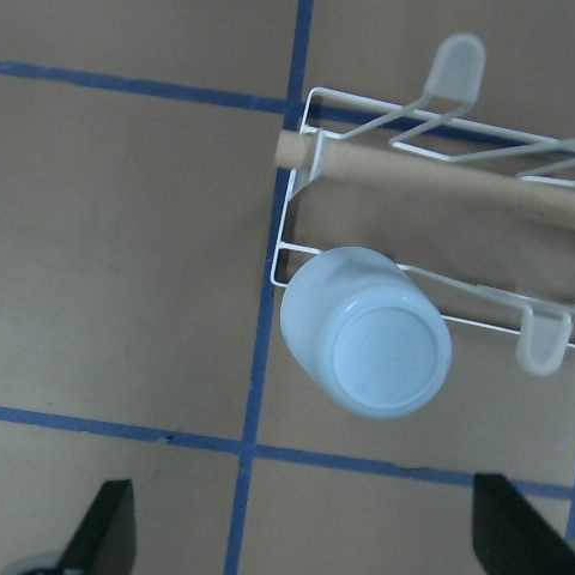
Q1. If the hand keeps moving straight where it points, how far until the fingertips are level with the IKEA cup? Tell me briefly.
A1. 6.8 cm forward.

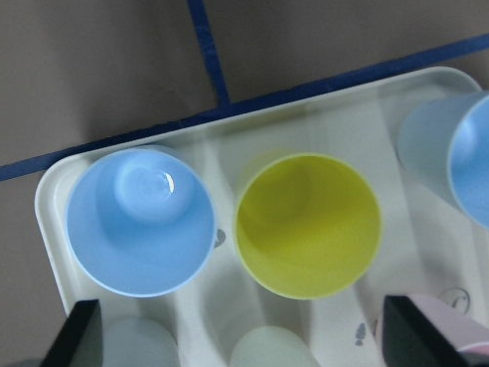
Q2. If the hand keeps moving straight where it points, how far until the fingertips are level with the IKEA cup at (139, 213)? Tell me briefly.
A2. 14.3 cm forward.

